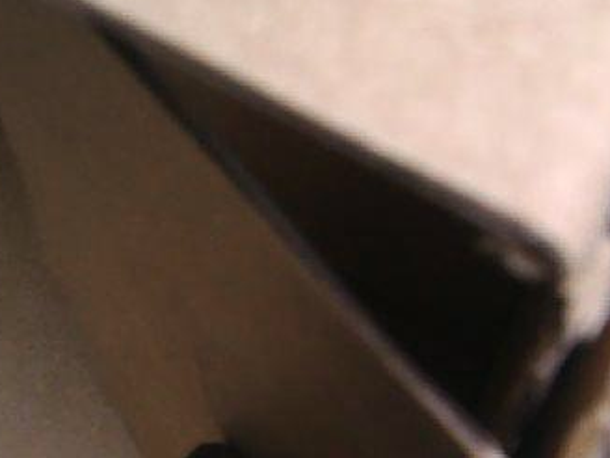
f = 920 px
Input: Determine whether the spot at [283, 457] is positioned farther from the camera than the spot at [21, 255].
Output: No.
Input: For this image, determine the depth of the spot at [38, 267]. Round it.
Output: 0.26 metres.
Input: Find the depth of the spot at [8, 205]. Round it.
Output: 0.26 metres.
